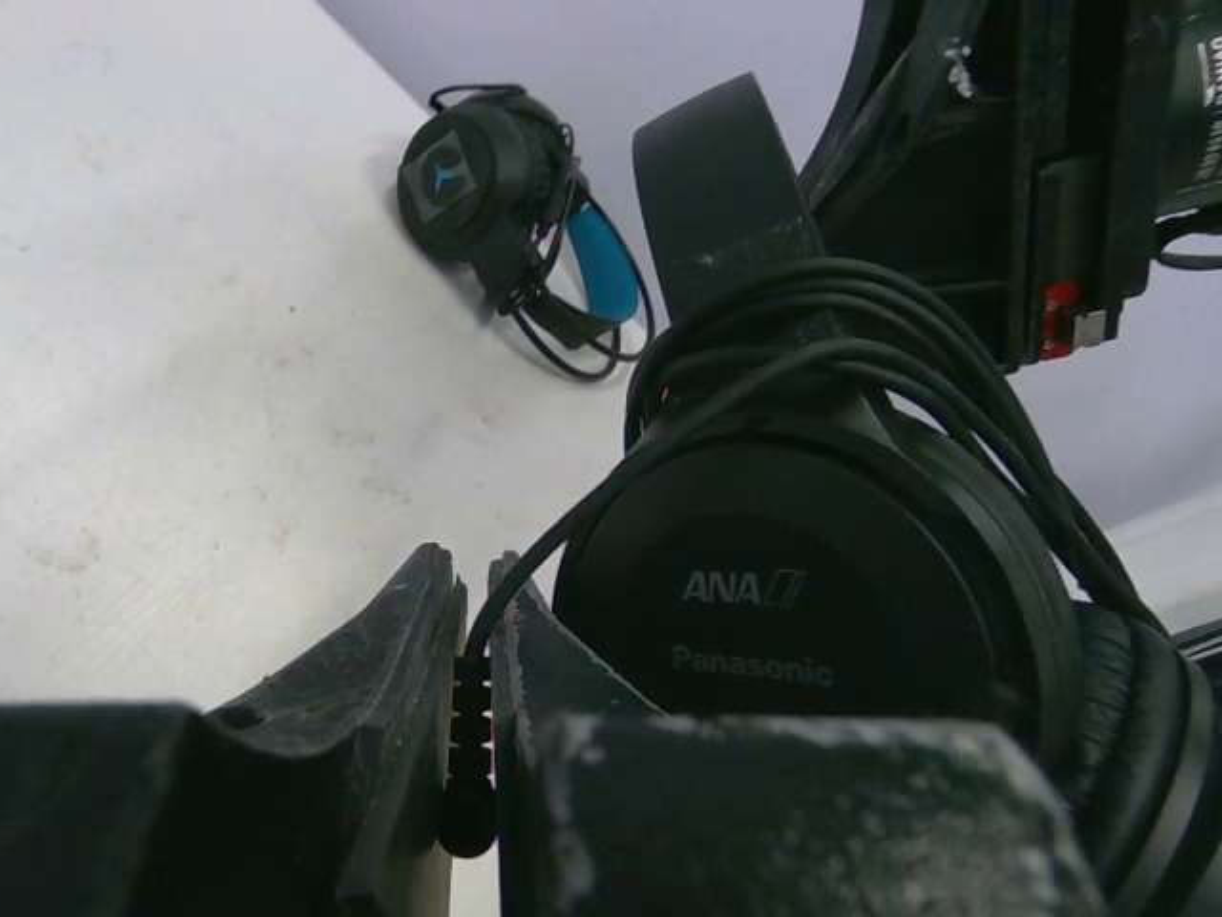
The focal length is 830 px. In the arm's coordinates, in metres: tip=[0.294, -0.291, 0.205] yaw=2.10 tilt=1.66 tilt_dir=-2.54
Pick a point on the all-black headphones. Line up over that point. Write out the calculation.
All-black headphones: pixel (495, 199)
Spot straight below the gripper: (471, 562)
Gap right in the image ~ 0.072 m
Gap up in the image ~ 0.390 m
Image right, in the arm's axes = (cos(yaw), sin(yaw)) = (cos(2.10), sin(2.10)) = (-0.505, 0.863)
Image up, in the arm's axes = (-sin(yaw), cos(yaw)) = (-0.863, -0.505)
Move = gap right * image right + gap up * image up = 0.072 * (-0.505, 0.863) + 0.390 * (-0.863, -0.505) = (-0.373, -0.135) m
Goal = tip + move = (0.294, -0.291) + (-0.373, -0.135) = (-0.079, -0.426) m
Distance to move = sqrt((-0.373)**2 + (-0.135)**2) = 0.397 m
Already lined up (within 0.02 m)? 0.397 >= 0.02, so no
